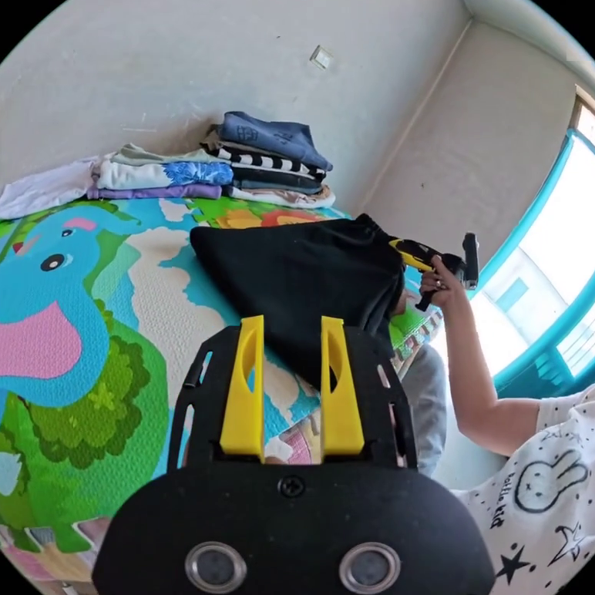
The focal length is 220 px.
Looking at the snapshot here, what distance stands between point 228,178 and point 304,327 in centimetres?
48.3

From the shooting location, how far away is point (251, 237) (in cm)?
36.5

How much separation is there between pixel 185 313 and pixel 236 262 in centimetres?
10.6

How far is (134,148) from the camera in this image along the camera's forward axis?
0.40 meters

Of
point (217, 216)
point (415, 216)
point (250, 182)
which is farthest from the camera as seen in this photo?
point (415, 216)

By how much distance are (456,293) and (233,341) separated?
43.0cm

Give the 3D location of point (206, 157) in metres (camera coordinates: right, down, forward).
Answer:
(-0.239, -0.374, 0.482)

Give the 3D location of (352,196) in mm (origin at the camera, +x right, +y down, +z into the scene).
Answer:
(421, -782, 1548)

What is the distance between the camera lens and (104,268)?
0.812 ft

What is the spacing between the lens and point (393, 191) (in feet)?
5.00

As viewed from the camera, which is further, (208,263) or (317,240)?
(317,240)

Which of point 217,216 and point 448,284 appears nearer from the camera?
point 448,284

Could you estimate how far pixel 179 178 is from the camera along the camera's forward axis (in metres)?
0.45

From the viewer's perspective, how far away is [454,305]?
35.4cm

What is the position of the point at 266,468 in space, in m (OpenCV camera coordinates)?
(-0.008, 0.045, 0.046)

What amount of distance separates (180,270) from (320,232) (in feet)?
0.96

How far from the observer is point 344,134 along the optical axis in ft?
3.47

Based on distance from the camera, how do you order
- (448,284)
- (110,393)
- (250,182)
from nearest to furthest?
1. (110,393)
2. (448,284)
3. (250,182)

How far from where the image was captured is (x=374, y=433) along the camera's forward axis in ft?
0.20

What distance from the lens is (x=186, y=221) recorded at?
424 millimetres

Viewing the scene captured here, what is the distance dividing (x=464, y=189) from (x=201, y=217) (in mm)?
1629

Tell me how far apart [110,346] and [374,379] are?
0.26 metres

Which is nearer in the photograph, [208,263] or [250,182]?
[208,263]
